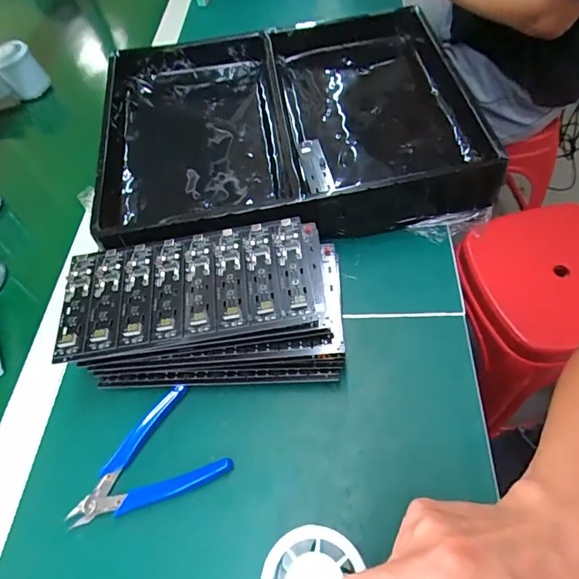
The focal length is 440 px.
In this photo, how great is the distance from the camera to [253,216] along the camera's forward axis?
37.5 cm

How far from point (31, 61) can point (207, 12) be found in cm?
33.0

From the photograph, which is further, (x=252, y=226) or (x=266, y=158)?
(x=266, y=158)

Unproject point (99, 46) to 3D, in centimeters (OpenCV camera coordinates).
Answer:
(-62.4, -79.8, 143.8)

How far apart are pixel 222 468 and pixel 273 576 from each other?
3.63 inches

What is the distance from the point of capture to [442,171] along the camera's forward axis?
1.251 feet

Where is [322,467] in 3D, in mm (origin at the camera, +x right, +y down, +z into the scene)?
(24, 128, 318)

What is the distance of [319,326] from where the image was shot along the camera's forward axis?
1.052 ft

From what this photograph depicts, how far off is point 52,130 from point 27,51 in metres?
0.109

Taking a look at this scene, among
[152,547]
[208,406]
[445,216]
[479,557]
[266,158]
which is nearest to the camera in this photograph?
[479,557]

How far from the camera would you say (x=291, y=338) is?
0.328 metres

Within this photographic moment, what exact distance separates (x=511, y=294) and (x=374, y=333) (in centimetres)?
46.6

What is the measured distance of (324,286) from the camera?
1.141 feet

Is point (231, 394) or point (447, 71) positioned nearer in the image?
point (231, 394)

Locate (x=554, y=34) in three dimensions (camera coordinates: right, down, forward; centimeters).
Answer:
(37.0, -35.5, 60.6)

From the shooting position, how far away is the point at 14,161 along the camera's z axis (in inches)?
27.36

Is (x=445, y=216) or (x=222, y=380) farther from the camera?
(x=445, y=216)

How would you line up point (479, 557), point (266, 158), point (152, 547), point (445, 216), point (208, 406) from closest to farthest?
point (479, 557) → point (152, 547) → point (208, 406) → point (445, 216) → point (266, 158)

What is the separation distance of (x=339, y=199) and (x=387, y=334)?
0.411 ft

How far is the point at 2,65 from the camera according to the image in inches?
24.40

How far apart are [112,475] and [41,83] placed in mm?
593

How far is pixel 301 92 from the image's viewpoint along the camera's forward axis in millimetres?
490

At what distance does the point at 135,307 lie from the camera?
340 mm
